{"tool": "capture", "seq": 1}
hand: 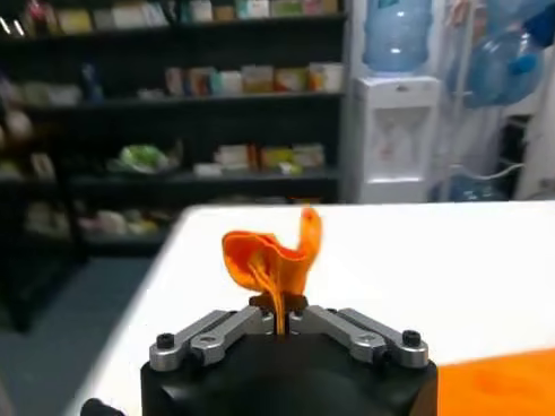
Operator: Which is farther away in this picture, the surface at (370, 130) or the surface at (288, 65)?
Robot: The surface at (288, 65).
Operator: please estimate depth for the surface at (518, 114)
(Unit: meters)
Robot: 1.91 m.
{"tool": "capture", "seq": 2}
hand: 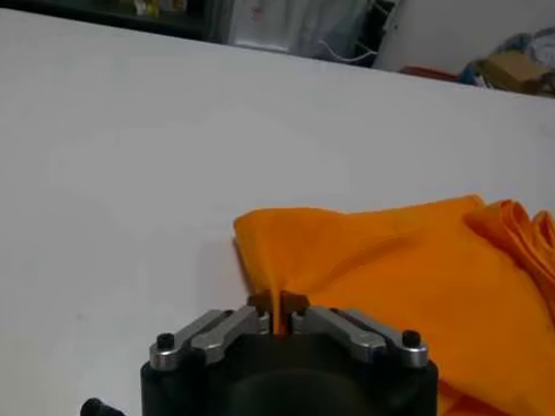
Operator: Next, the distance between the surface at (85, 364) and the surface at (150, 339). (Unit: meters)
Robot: 0.03 m.
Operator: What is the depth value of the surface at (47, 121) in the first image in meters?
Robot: 1.92 m.
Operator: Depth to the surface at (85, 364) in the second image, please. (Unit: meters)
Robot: 0.19 m.
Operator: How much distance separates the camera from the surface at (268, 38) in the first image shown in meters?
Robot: 1.80 m.
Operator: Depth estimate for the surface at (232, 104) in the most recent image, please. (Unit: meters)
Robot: 0.43 m.
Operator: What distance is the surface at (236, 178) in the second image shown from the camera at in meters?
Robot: 0.33 m.
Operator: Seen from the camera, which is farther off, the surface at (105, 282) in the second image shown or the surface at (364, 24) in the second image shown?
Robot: The surface at (364, 24) in the second image shown.
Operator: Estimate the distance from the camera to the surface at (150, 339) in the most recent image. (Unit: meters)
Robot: 0.21 m.
